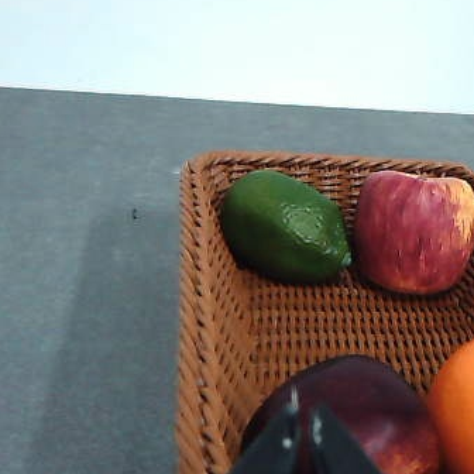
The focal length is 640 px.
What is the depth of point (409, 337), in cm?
34.7
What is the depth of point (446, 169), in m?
0.424
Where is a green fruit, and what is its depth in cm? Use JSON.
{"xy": [285, 226], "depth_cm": 34.9}
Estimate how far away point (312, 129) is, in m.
0.661
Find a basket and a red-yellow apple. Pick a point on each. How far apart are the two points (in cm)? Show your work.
Basket: at (205, 359), depth: about 22.7 cm
Red-yellow apple: at (415, 230), depth: about 34.1 cm
Difference in the image plane: about 10.7 cm
Depth difference = 34.1 - 22.7 = 11.4 cm
Total distance = sqrt(difference in the image plane^2 + depth difference^2) = sqrt(10.7^2 + 11.4^2) = 15.6 cm
